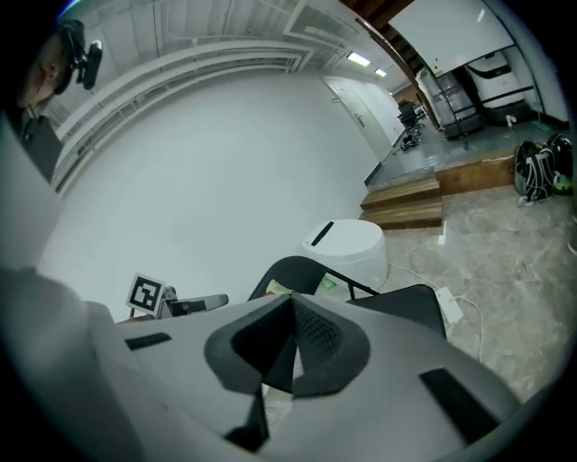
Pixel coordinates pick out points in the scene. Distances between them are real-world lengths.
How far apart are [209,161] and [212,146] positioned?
17.1 centimetres

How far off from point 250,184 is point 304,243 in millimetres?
740

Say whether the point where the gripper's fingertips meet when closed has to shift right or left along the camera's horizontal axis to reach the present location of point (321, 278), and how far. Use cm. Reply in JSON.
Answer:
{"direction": "right", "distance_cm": 13.6}

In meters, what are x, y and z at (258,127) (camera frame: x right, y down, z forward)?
(-0.336, -1.104, 1.292)

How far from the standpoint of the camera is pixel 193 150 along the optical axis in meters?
1.007

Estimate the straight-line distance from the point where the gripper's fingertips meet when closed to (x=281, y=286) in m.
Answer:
0.349

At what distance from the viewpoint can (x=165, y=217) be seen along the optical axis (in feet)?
2.923

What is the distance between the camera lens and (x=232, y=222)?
3.725 feet

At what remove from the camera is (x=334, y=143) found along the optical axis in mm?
1774

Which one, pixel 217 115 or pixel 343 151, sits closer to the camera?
pixel 217 115

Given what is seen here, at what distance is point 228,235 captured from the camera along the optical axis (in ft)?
3.656

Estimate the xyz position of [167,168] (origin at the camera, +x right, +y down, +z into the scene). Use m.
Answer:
(-1.065, -0.520, 0.903)

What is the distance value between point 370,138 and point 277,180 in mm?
2452

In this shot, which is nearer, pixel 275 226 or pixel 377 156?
pixel 275 226

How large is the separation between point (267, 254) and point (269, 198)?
54.4 centimetres

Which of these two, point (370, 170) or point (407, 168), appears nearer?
point (407, 168)

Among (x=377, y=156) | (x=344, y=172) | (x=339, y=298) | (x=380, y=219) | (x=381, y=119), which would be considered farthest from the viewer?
(x=381, y=119)

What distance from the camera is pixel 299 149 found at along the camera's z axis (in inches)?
58.87

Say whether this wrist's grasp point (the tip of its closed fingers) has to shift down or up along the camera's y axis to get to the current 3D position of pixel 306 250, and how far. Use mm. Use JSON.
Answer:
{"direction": "down", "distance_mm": 139}

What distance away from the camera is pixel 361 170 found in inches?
78.35

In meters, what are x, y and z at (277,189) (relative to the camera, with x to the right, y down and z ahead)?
(-0.116, -0.378, 1.337)

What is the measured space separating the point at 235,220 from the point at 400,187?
1.992m

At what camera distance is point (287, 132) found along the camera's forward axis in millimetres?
1442

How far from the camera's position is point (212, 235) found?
3.467ft

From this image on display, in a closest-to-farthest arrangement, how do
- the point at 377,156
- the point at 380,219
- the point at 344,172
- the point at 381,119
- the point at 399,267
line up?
the point at 399,267, the point at 380,219, the point at 344,172, the point at 377,156, the point at 381,119

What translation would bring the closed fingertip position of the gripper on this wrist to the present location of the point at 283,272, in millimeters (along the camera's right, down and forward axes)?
(-12, 106, 365)

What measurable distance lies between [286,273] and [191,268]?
944 mm
